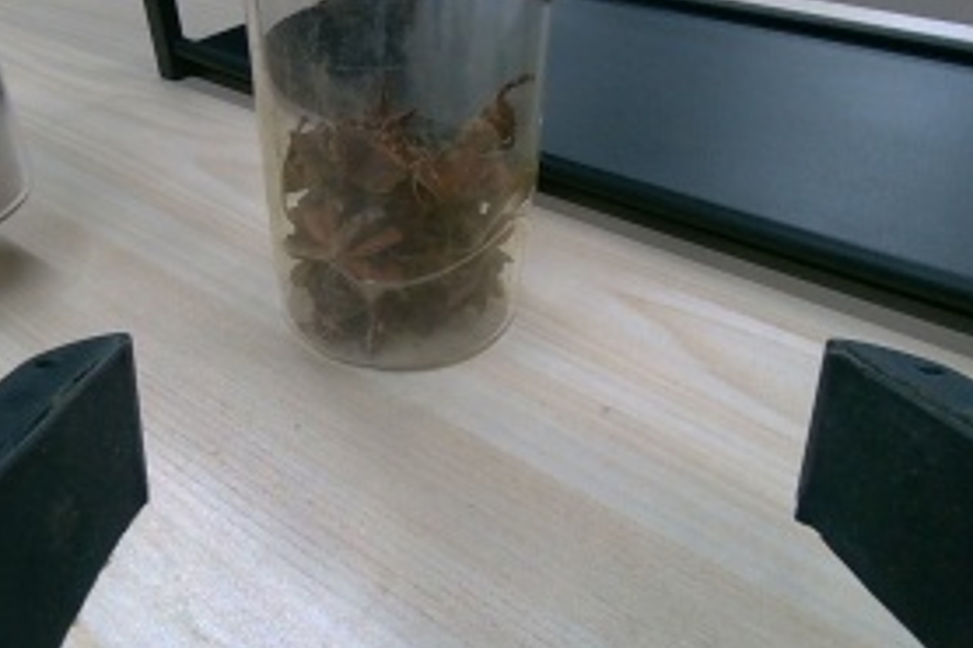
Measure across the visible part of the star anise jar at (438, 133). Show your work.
Real size ≈ 6.3 cm
Endpoints: (260, 133), (540, 133)
Size in pixels = 540 - 260 = 280 px
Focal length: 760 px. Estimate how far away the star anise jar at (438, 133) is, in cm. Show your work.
Distance from the camera = focal length * real size / size in pixels = 760 * 6.3 / 280 = 17.1 cm
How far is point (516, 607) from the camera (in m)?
0.139
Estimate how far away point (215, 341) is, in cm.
19.8
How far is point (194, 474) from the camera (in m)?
0.163
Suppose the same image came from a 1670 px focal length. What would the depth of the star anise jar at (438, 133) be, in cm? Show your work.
Distance from the camera = focal length * real size / size in pixels = 1670 * 6.3 / 280 = 37.6 cm
